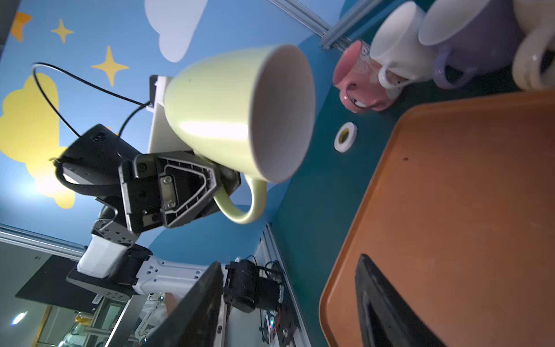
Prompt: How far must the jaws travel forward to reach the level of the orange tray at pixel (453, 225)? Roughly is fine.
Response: roughly 10 centimeters

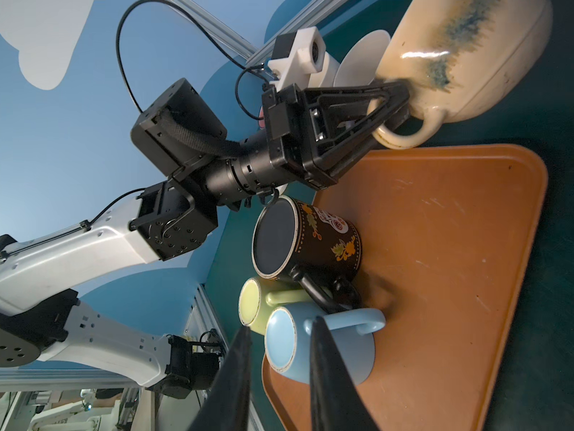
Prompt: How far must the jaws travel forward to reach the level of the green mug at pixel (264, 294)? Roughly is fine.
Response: roughly 17 centimeters

